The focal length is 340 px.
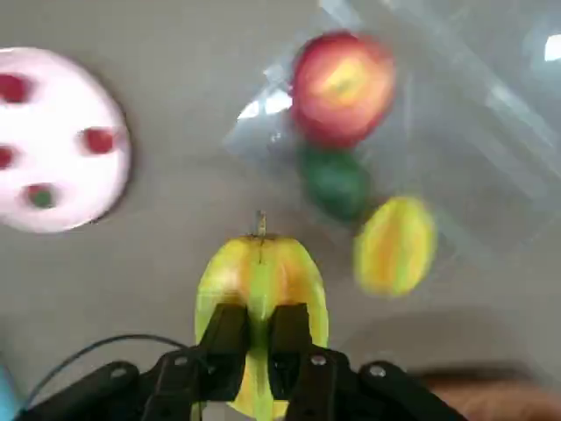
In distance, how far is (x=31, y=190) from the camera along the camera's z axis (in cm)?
39.5

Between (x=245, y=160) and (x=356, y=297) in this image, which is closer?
(x=245, y=160)

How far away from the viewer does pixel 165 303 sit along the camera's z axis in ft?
1.47

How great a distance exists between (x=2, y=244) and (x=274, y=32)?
1.405 ft

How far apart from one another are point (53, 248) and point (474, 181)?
52.4cm

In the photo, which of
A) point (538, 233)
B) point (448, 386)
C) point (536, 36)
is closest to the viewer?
point (536, 36)

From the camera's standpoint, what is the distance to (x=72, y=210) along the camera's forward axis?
0.41 m

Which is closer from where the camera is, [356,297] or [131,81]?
[131,81]

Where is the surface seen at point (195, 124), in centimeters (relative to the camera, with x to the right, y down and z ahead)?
(-10.0, -10.2, 38.2)

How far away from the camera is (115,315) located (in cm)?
45.7

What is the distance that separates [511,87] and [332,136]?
26.2 centimetres

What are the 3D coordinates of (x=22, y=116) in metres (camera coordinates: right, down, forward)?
(-0.296, -0.111, 0.381)

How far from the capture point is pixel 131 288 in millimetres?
444

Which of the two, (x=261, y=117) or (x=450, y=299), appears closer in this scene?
(x=261, y=117)

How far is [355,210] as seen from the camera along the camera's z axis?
32.5 centimetres

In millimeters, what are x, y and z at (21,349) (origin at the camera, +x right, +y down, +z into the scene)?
(-372, 193, 478)

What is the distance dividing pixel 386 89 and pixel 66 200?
1.259 ft

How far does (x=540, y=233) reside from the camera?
40.4 centimetres

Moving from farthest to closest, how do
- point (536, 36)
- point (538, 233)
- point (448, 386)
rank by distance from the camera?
point (448, 386), point (538, 233), point (536, 36)

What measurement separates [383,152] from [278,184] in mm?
125

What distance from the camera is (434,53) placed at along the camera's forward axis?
1.156 ft

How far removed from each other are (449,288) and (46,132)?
52.0cm

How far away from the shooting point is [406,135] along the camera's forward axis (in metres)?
0.38
